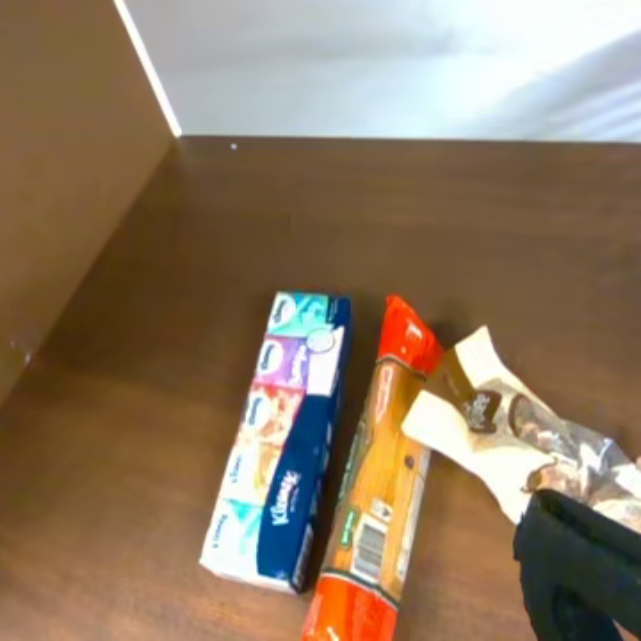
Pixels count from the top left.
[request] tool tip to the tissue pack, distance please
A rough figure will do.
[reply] About 40 cm
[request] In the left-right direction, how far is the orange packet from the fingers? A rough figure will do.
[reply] Right 11 cm
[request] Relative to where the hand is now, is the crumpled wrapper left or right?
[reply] Right
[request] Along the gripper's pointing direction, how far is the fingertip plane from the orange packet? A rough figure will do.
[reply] About 28 cm
